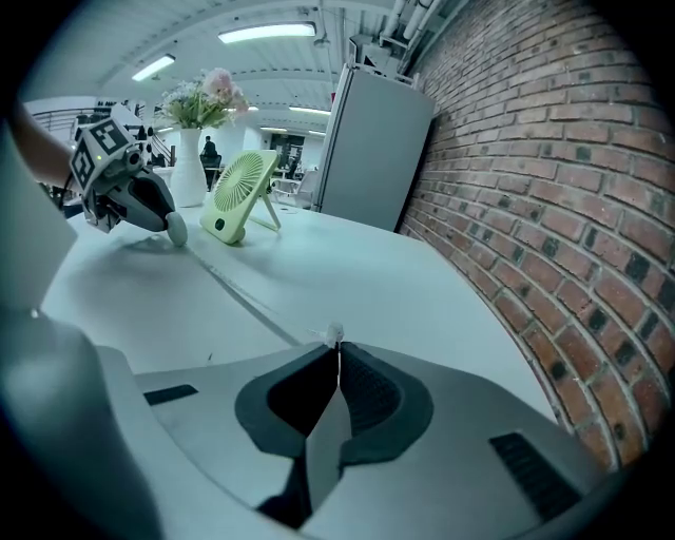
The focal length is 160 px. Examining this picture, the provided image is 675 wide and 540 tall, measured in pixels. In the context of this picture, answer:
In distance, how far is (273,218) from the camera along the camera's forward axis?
0.27 meters

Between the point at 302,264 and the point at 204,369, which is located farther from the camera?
the point at 302,264

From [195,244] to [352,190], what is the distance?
844 mm

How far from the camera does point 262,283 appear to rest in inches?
6.68

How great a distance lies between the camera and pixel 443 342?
0.502 feet

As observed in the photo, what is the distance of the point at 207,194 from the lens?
1.316 ft

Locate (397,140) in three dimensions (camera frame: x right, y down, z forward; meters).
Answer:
(0.317, -0.687, 0.718)

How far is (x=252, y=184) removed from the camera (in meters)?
0.21

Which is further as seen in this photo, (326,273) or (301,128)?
(301,128)

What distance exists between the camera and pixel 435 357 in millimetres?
135

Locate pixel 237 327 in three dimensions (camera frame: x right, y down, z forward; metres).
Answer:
(-0.085, 0.052, 0.116)

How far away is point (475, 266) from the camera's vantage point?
41.6 cm

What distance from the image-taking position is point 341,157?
2.570 feet

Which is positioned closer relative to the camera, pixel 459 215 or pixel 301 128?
pixel 459 215

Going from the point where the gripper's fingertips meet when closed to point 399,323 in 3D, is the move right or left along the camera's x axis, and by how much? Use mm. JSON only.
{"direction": "right", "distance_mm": 74}

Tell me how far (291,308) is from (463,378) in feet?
0.64

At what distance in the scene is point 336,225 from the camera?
0.43 m

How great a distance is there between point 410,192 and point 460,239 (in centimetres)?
60.3

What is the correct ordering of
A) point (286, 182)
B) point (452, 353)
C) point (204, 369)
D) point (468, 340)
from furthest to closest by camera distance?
point (286, 182) → point (468, 340) → point (452, 353) → point (204, 369)

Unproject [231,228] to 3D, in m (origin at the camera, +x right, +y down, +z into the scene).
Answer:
(-0.161, -0.056, 0.210)

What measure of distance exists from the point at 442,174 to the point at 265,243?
84.2 centimetres

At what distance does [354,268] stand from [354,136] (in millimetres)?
847

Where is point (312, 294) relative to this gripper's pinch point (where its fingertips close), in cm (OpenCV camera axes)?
(-2.2, -2.1, 6.8)

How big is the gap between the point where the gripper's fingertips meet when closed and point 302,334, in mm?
34

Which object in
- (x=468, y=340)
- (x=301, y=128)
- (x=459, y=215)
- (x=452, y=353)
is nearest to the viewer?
(x=452, y=353)

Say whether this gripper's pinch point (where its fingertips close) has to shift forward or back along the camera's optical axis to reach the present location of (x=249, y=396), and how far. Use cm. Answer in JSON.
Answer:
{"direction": "back", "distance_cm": 5.6}

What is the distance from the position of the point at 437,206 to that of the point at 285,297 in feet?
2.60
